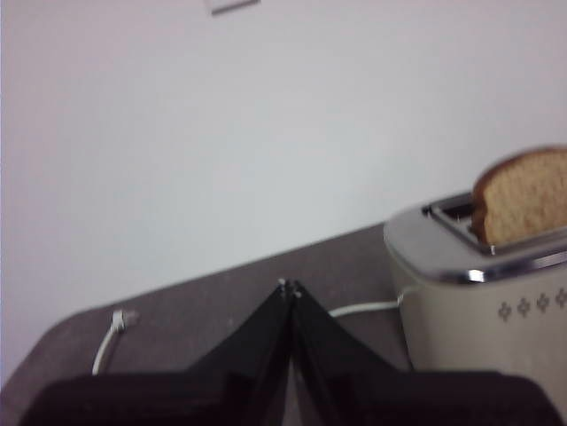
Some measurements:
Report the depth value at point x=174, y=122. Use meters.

About 0.729 meters.

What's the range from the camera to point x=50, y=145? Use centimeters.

It's roughly 71.2 centimeters from the lens.

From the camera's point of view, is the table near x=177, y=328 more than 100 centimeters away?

nope

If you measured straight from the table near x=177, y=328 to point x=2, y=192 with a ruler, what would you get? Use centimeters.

40.6 centimeters or so.

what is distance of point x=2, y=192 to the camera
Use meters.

I'd say 0.720 meters.

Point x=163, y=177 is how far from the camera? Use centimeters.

I'd say 75.1 centimeters.

